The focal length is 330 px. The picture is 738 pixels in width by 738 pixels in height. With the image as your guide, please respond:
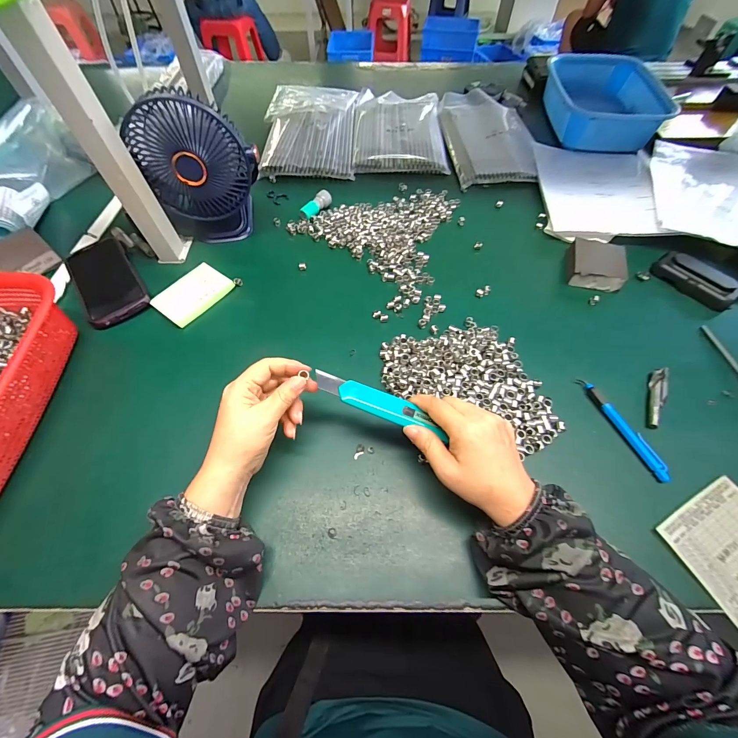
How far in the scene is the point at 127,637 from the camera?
229 millimetres

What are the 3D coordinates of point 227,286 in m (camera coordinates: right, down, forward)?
(-0.202, -0.118, 0.474)

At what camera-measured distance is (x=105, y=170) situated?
38.9cm

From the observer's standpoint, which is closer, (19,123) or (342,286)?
(342,286)

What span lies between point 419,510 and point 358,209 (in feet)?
1.59

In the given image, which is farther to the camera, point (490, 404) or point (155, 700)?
point (490, 404)

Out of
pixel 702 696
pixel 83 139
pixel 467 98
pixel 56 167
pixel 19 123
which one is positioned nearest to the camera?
pixel 702 696

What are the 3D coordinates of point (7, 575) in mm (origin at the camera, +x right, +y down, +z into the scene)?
(-322, 184, 296)

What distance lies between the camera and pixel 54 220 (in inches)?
23.72

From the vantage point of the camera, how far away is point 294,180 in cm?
62.7

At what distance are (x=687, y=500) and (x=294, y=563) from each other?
0.39 metres

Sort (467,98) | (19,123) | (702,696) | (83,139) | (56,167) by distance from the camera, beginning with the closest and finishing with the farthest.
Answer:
(702,696) < (83,139) < (19,123) < (56,167) < (467,98)

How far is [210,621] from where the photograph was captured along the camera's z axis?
0.26 metres

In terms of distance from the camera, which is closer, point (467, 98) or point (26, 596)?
point (26, 596)

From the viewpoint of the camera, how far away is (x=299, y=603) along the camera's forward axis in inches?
11.25

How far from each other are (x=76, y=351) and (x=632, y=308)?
2.463ft

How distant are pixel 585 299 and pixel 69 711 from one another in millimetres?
651

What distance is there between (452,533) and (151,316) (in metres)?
0.46

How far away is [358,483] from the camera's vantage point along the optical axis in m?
0.34

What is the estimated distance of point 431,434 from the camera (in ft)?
0.96

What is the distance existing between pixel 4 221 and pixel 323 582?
27.92 inches

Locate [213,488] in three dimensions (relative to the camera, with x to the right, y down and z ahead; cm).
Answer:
(-12.8, 9.8, 27.2)

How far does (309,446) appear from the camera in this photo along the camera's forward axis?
0.36 meters
